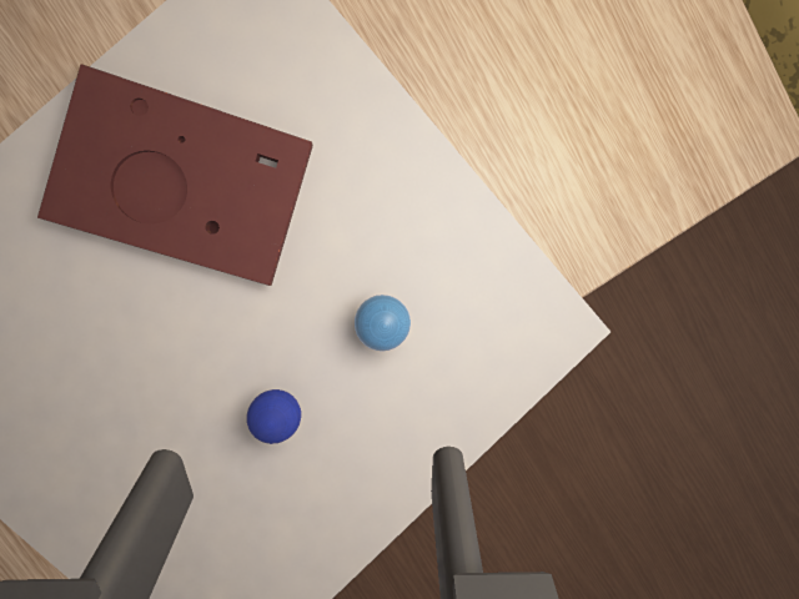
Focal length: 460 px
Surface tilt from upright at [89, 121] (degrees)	90°
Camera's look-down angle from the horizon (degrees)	83°
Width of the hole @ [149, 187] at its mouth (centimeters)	5.3 centimeters
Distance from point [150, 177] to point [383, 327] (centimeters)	20.3 centimeters
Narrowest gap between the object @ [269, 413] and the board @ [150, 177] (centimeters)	7.8 centimeters
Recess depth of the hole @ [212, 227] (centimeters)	1.1 centimeters
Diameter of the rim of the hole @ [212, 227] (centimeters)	1.0 centimeters
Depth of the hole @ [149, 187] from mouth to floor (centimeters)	0.4 centimeters
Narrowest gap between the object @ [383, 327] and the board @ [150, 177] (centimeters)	6.9 centimeters
